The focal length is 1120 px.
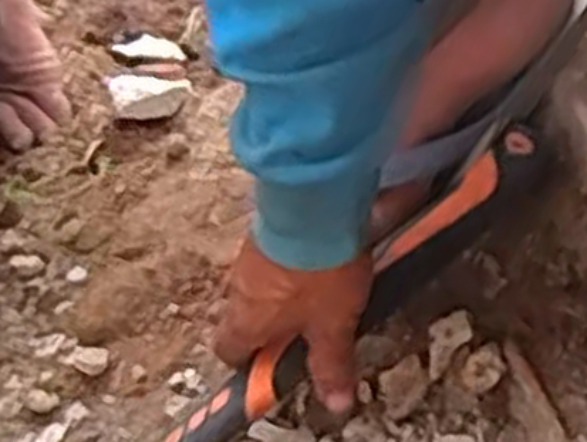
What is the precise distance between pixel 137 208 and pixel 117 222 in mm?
17

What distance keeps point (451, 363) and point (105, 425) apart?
0.659 ft

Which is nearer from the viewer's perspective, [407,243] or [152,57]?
[407,243]

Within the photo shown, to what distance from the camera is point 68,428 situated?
65.2 centimetres

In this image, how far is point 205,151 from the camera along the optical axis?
79.3cm

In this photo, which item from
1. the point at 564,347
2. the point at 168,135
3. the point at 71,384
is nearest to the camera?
the point at 564,347

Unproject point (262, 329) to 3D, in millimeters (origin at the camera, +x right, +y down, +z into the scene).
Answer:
(-15, 51, 534)

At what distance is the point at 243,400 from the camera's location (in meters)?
0.578

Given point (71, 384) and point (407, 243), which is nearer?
point (407, 243)

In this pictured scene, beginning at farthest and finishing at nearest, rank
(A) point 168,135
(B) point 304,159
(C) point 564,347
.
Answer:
(A) point 168,135 > (C) point 564,347 > (B) point 304,159

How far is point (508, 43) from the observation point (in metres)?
0.607

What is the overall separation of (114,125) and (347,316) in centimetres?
36.2

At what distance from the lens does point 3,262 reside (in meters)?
0.759

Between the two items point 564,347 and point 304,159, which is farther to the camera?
point 564,347

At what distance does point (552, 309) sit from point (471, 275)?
6.2cm

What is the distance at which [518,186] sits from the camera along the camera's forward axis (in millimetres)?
600

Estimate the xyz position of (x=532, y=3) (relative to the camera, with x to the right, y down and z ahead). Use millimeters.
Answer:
(128, -117, 601)

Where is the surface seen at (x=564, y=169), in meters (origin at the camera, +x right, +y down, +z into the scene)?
(0.150, -0.029, 0.611)

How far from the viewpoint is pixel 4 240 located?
30.33 inches

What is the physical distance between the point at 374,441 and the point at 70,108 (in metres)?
0.395

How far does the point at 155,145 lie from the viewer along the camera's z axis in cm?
82.3

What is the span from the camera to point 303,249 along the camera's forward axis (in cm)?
49.4

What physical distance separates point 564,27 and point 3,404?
15.33 inches
